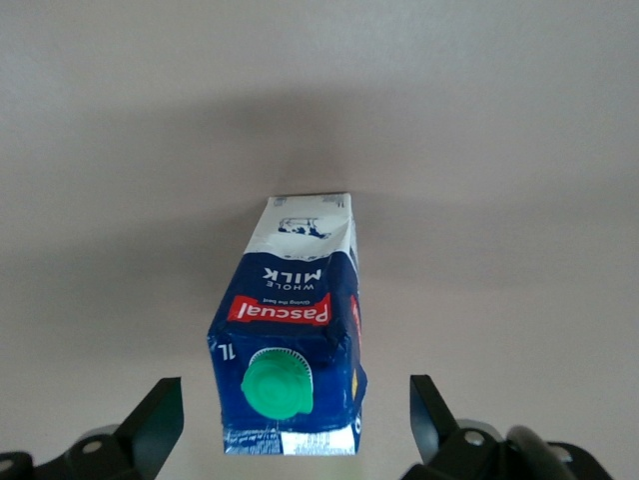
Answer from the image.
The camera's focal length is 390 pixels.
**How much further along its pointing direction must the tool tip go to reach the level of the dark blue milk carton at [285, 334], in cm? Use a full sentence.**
Ignoring sideways offset, the dark blue milk carton at [285, 334] is ahead of the fingertips along the gripper's pointing direction by 2.1 cm.

